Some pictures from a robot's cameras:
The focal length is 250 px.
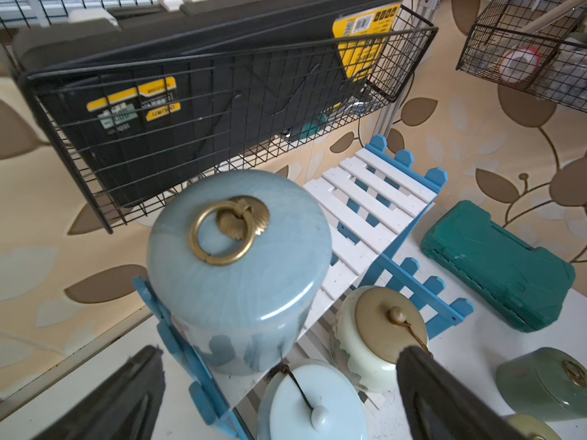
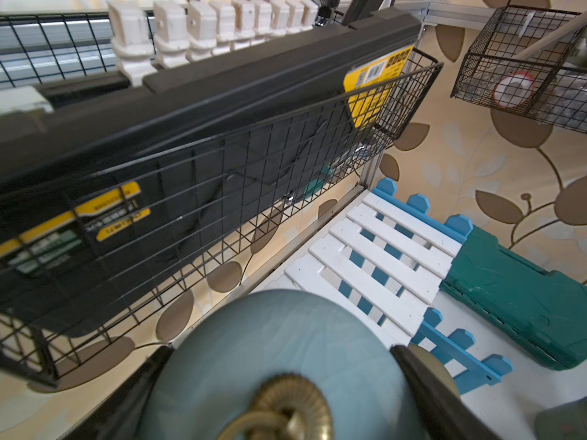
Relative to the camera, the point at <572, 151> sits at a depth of 50.4cm.
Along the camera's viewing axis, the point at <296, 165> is 15.3cm out.
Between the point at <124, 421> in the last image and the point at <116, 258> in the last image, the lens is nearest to the point at <124, 421> in the last image.
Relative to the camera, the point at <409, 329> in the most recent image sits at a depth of 18.4cm.
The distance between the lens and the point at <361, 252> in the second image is 22.3cm.
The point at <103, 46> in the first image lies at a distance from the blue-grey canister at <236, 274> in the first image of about 9.7cm.
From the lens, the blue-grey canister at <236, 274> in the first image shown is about 8.8cm away.
